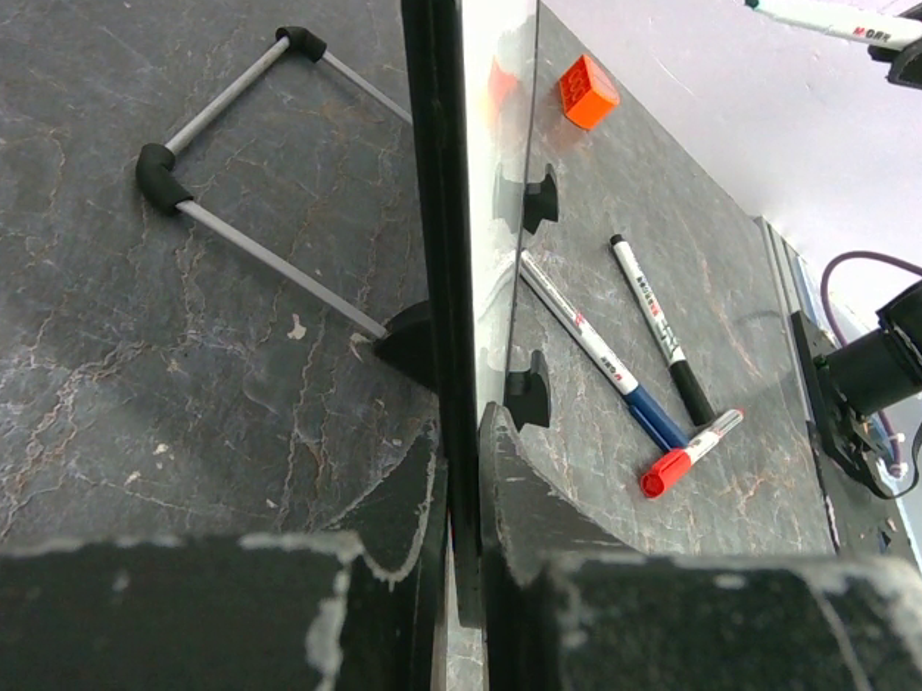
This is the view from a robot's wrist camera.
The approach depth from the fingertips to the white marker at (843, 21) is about 14.6 cm.
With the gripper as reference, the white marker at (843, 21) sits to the right.
